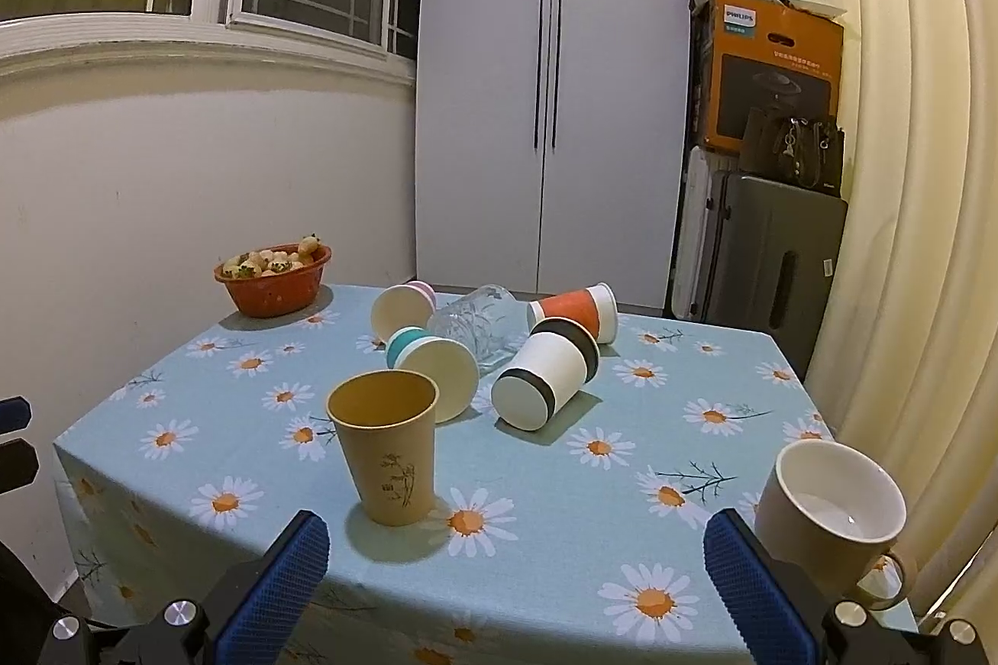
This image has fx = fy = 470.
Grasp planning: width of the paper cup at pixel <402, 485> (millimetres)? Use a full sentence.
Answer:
A gripper closing on the paper cup at pixel <402, 485> needs an opening of about 56 millimetres.
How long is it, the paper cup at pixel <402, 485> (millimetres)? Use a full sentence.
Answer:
In real life, the paper cup at pixel <402, 485> is about 101 millimetres long.
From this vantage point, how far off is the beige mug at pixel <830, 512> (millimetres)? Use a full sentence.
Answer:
The distance from the camera to the beige mug at pixel <830, 512> is 278 millimetres.
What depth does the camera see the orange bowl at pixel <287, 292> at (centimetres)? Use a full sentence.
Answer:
The depth of the orange bowl at pixel <287, 292> is 59.1 centimetres.
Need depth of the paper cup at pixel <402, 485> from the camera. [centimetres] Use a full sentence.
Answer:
The paper cup at pixel <402, 485> lies at roughly 27.9 centimetres from the camera.
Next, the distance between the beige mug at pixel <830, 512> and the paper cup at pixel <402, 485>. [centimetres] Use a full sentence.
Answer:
The direct distance between the beige mug at pixel <830, 512> and the paper cup at pixel <402, 485> works out to 30.3 centimetres.
